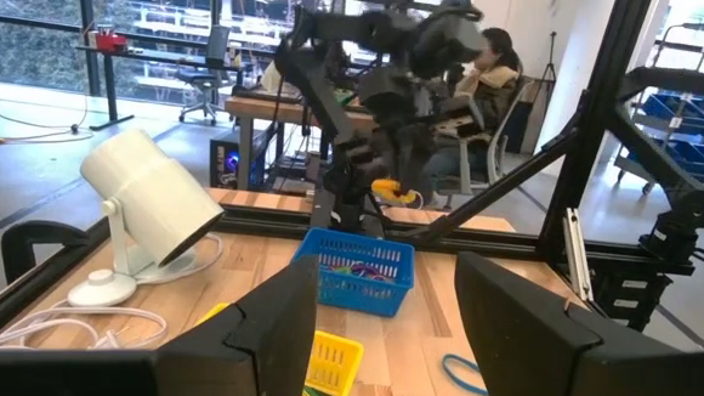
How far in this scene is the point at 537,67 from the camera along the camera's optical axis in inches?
154.75

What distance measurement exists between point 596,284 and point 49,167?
3.540m

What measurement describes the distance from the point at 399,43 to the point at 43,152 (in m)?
3.741

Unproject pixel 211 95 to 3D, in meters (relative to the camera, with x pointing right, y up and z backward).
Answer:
(-1.347, 0.985, -3.792)

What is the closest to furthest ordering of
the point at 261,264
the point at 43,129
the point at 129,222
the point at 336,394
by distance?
1. the point at 336,394
2. the point at 129,222
3. the point at 261,264
4. the point at 43,129

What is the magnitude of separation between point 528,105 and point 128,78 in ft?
13.244

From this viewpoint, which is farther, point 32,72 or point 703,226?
point 32,72

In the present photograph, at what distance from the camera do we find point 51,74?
371.5 cm

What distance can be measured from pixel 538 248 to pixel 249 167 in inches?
63.83

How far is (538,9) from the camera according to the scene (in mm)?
3739

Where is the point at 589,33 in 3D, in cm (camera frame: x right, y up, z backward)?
(217.5, 150.6, -356.1)

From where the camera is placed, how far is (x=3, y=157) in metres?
3.003

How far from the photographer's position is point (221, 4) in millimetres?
3518

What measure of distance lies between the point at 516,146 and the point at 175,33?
362.0cm

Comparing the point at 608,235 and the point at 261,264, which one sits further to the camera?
the point at 608,235

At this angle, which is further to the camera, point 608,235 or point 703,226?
point 608,235

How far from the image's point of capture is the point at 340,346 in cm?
36.4

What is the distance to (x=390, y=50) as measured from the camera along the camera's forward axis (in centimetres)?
51.8

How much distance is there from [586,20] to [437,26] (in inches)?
158.91

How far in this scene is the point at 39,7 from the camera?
3533mm

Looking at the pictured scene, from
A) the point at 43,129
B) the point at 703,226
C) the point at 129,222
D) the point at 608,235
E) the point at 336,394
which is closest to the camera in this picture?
the point at 336,394

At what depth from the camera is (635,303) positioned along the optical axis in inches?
28.21

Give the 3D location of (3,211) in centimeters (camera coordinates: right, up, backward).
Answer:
(-203.0, -8.2, -228.2)
